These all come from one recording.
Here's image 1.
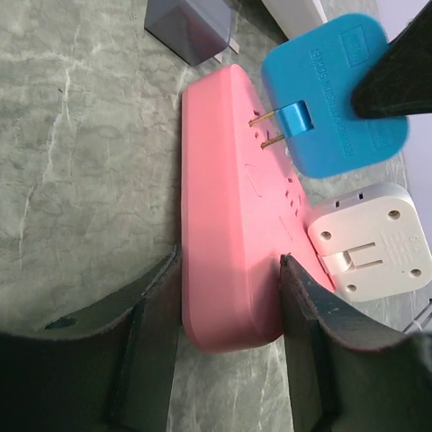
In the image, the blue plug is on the right.
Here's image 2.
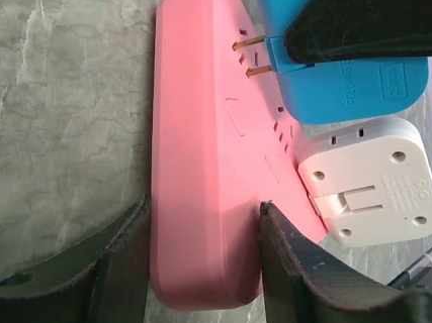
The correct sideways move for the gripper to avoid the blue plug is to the left.
